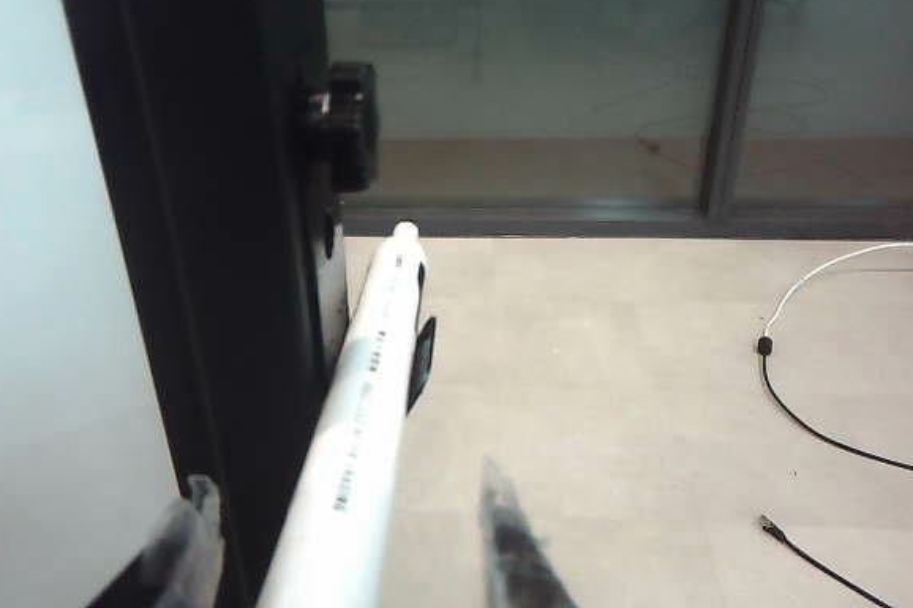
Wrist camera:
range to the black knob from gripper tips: 0.06 m
